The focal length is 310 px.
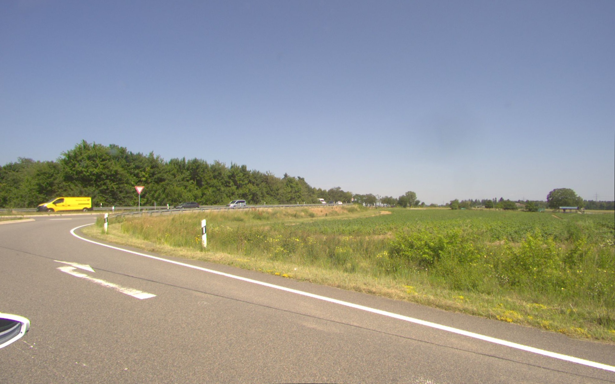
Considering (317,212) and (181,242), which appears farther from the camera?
(317,212)

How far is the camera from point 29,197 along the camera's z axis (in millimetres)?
46192

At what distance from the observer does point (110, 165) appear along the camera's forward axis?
4853 centimetres

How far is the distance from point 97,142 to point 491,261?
56.9m

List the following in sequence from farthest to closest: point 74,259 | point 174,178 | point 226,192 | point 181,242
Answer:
point 226,192 > point 174,178 > point 181,242 > point 74,259

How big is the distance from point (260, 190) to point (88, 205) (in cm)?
4337

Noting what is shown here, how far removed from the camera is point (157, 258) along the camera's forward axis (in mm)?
8766

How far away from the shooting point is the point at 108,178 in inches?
1980

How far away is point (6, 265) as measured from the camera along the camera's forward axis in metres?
7.46

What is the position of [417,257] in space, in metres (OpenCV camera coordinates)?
(2.88, 1.51, 8.28)

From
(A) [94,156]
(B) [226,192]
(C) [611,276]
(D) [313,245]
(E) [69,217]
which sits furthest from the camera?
(B) [226,192]

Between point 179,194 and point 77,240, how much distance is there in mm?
47474

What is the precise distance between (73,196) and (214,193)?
28.2 m

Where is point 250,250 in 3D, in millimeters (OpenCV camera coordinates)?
(-2090, 1852, 11535)

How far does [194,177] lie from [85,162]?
25438 mm

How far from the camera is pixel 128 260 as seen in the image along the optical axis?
8.28 meters

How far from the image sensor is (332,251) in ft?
32.2

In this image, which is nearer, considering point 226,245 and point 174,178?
point 226,245

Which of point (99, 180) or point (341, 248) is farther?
point (99, 180)

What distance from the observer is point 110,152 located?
50370mm

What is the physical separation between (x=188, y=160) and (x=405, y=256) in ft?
207

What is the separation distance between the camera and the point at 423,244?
9441mm

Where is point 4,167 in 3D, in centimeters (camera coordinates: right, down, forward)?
(-6074, -579, 6297)
